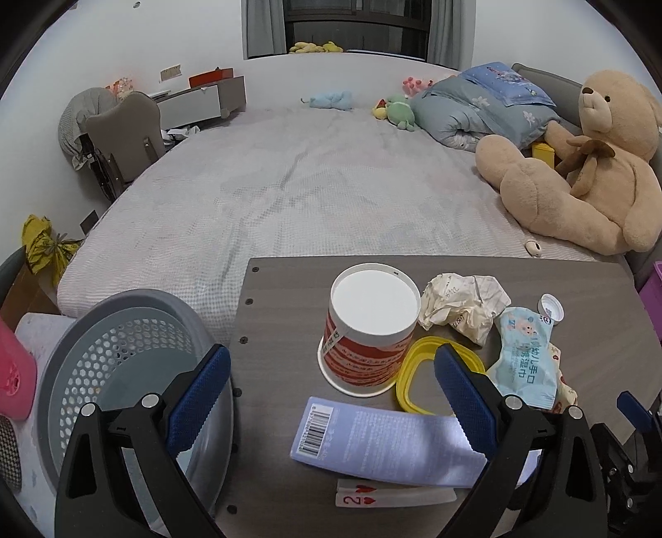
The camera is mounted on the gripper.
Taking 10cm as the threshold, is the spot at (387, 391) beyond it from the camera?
yes
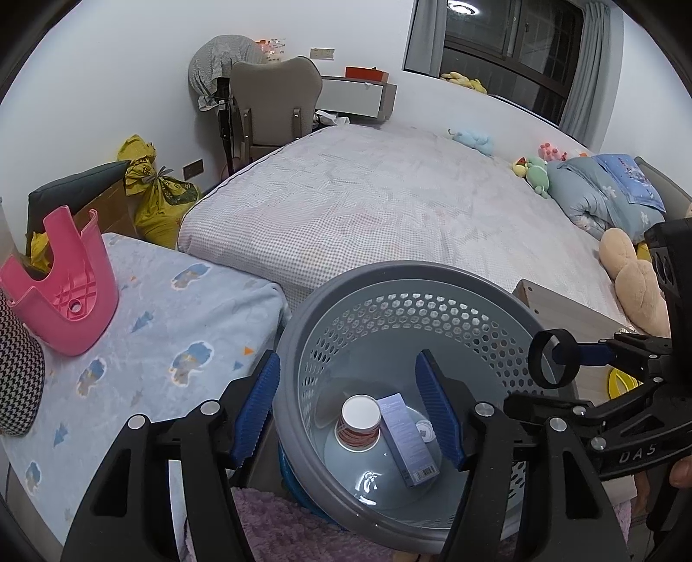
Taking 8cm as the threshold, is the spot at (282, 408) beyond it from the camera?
yes
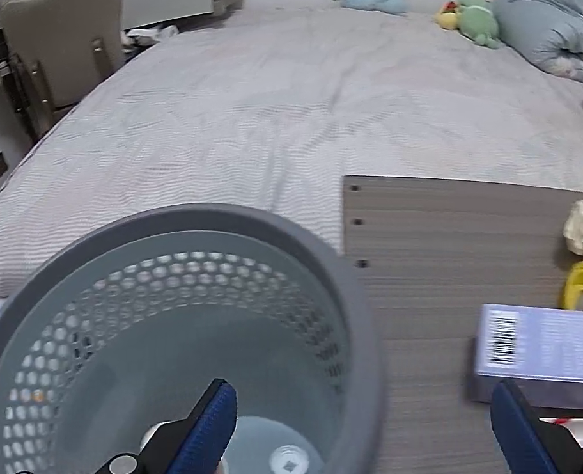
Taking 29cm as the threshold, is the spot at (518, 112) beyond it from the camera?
yes
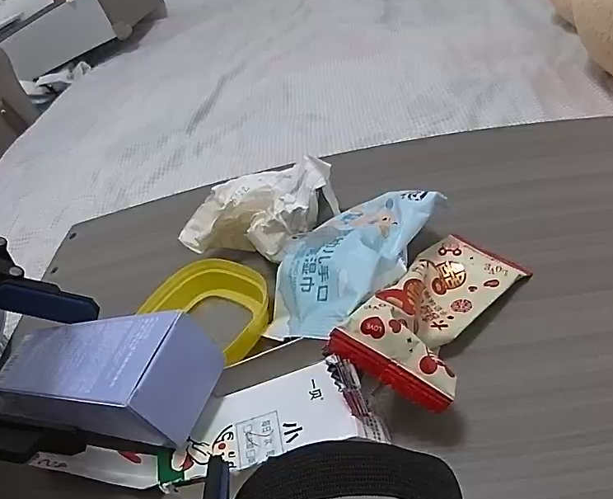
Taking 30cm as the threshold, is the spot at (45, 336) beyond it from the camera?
no
